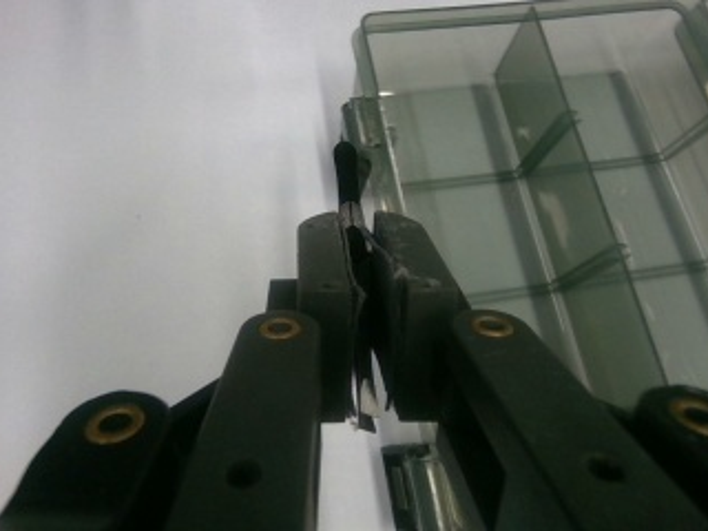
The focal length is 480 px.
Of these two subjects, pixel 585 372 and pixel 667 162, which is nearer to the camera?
pixel 585 372

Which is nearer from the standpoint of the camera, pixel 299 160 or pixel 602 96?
pixel 299 160

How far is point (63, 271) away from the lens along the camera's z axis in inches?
6.69

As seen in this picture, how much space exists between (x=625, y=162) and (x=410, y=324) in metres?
0.171

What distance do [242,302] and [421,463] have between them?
82 millimetres

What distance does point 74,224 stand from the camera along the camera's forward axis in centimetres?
17.6

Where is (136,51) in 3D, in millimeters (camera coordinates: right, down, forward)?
(-96, -94, 204)

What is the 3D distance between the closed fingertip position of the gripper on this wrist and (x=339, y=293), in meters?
0.030

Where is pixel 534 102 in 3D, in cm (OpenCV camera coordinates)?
(6.7, -6.1, 18.5)

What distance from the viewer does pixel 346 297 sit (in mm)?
84

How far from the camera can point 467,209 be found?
194 millimetres

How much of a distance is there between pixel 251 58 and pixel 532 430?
0.650 ft

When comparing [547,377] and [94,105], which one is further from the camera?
[94,105]

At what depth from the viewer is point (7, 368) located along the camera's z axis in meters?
0.157

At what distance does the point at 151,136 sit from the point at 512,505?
7.34 inches

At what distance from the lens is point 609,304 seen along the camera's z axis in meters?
0.158

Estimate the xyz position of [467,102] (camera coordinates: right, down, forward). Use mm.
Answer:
(48, -70, 210)

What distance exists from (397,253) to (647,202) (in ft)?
0.512

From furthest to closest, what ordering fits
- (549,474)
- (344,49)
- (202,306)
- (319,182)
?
(344,49) > (319,182) > (202,306) > (549,474)

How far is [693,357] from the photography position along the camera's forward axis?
18.3cm

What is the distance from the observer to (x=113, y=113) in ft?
0.634

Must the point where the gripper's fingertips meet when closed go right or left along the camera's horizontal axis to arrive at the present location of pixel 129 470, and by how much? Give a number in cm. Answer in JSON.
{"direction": "left", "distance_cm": 2.6}

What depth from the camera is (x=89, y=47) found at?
203mm

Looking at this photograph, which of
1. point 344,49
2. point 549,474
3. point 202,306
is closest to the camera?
point 549,474

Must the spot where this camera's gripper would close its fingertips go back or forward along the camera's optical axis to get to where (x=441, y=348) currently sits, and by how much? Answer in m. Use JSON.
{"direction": "back", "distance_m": 0.029}

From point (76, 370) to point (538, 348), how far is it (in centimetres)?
15.3

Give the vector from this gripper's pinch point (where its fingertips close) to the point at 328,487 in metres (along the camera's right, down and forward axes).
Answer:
(-0.009, 0.064, 0.044)
